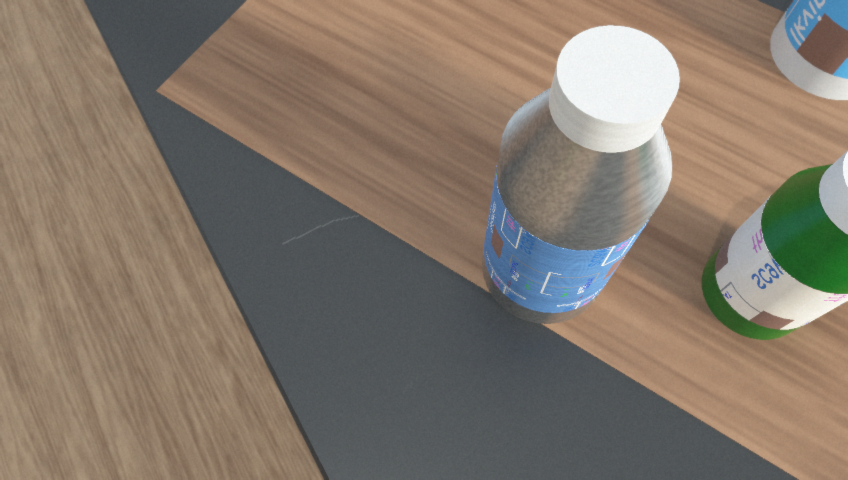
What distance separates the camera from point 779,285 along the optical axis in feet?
0.729

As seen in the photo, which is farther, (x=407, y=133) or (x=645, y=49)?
(x=407, y=133)

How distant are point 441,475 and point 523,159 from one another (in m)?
0.128

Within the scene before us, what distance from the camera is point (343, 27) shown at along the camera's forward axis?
1.093 feet

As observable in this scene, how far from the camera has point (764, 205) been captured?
226 millimetres

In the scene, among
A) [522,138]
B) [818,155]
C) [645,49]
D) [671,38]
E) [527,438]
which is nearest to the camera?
[645,49]

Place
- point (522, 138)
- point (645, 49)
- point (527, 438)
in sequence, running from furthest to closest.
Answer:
point (527, 438), point (522, 138), point (645, 49)

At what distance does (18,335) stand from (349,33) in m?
1.028

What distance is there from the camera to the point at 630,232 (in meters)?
0.193

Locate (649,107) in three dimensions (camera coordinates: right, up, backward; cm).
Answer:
(5.4, 3.2, -15.7)

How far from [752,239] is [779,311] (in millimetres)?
30

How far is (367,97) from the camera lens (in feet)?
1.033

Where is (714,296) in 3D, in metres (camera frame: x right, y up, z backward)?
(0.117, -0.023, -0.261)

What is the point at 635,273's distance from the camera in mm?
275

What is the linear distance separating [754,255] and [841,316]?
7.2 cm

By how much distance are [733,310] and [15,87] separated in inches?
56.94

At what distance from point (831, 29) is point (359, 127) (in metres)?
0.212

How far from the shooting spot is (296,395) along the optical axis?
258 mm

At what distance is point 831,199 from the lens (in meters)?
0.193

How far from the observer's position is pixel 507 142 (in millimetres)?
195

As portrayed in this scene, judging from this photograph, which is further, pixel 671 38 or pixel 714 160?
pixel 671 38

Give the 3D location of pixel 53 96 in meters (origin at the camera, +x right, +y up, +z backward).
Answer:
(-0.735, 0.285, -1.292)

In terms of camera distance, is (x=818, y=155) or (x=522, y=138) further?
(x=818, y=155)
